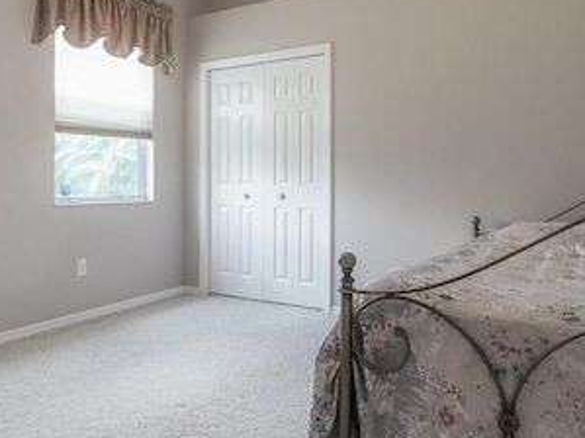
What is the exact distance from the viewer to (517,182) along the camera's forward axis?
9.99ft

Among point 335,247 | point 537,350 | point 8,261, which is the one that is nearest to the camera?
point 537,350

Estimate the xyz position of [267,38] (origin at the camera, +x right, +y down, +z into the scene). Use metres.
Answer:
(-0.19, -1.47, 3.87)

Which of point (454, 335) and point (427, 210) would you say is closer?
point (454, 335)

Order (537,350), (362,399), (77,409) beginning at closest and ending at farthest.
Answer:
(537,350) < (362,399) < (77,409)

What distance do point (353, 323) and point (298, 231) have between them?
8.17 ft

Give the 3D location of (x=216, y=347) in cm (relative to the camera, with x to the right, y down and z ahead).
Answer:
(-45, 77, 298)

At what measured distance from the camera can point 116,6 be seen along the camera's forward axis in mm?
3565

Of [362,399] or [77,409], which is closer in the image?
[362,399]

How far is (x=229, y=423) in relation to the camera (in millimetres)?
2037

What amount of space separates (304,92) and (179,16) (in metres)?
1.40

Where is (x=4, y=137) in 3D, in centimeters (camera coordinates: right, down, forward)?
(-178, -51, 306)

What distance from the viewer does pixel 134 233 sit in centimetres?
393

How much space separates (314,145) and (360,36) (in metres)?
0.88

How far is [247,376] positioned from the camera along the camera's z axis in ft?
8.29

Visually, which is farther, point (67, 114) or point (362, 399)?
point (67, 114)

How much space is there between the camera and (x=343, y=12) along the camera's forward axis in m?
3.54

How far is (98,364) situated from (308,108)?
7.58 feet

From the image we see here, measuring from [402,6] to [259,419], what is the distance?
281 cm

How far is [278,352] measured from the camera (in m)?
2.88

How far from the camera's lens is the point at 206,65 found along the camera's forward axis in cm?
421

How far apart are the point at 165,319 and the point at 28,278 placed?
0.93 meters

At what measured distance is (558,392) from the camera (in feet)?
3.80
